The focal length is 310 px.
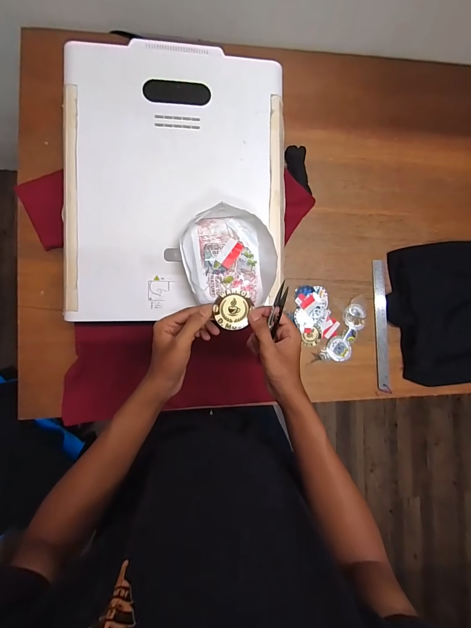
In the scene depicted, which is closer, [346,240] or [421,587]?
[346,240]

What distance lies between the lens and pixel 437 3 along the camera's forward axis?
0.729m

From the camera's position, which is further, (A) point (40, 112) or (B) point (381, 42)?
(B) point (381, 42)

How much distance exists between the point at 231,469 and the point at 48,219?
26.65 inches

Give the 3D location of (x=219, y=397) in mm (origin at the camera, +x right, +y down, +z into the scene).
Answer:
(-38, 201, 741)

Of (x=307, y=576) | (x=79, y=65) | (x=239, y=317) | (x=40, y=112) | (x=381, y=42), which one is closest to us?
(x=307, y=576)

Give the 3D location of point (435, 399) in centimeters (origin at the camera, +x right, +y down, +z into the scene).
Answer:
(103.9, 44.3, 160.5)

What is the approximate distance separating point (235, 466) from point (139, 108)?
62.6 centimetres

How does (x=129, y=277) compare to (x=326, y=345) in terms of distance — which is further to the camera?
(x=326, y=345)

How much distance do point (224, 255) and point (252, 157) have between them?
0.197 meters

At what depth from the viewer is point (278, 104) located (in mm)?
601

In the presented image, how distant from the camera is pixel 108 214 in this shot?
1.845 ft

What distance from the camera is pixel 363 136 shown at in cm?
80.3

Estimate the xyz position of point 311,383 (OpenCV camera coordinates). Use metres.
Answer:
(0.187, 0.172, 0.762)

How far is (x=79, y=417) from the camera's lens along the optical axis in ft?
2.210

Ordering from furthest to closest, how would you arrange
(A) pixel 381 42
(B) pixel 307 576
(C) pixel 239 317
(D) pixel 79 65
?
(A) pixel 381 42 → (D) pixel 79 65 → (C) pixel 239 317 → (B) pixel 307 576

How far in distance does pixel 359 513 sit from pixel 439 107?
1010mm

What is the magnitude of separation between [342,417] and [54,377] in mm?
1356

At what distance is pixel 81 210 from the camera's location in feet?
1.814

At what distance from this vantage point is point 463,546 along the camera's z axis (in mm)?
1696

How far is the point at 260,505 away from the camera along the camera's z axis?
35.6 cm

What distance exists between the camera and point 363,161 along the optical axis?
2.606ft

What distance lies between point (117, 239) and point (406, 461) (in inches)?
71.17
